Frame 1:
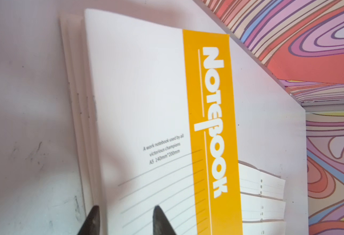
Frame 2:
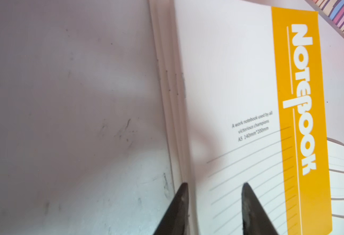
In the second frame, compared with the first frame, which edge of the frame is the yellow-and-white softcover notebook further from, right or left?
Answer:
left
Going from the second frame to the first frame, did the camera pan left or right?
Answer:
right
